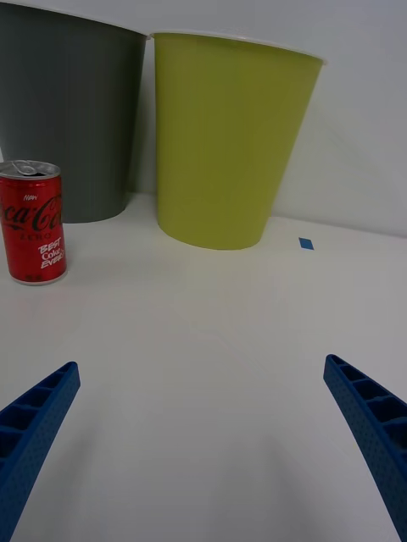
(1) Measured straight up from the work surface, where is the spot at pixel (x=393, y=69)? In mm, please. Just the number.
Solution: 245
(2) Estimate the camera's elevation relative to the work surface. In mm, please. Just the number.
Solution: 191
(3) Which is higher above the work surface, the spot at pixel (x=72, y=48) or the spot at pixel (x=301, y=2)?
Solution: spot at pixel (x=301, y=2)
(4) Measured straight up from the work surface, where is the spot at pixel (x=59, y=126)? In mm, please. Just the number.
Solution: 123
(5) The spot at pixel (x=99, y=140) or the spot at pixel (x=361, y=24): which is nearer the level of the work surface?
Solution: spot at pixel (x=99, y=140)
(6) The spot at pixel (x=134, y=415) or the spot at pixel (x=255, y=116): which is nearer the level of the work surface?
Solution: spot at pixel (x=134, y=415)
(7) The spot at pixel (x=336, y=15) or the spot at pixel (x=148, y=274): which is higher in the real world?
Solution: spot at pixel (x=336, y=15)
